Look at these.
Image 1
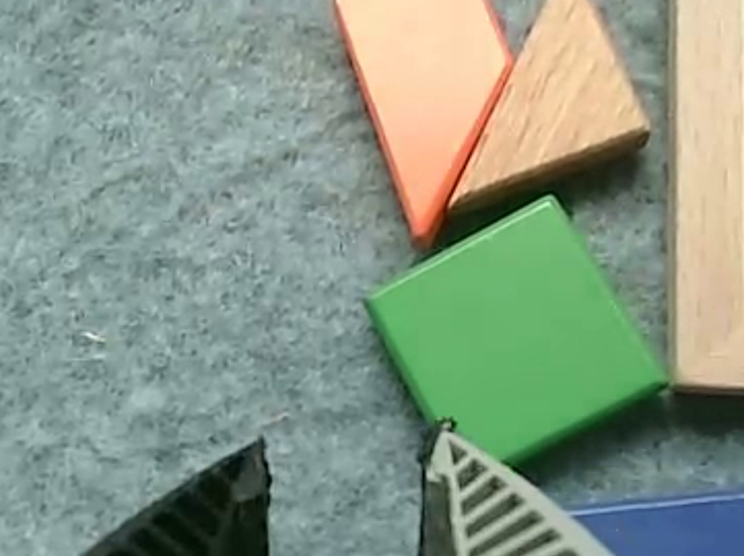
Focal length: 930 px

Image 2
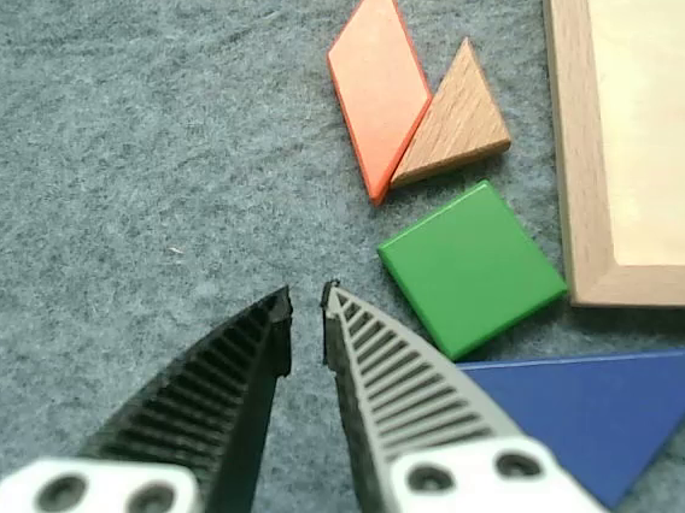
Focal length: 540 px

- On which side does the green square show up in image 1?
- Right.
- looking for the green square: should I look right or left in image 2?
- Right.
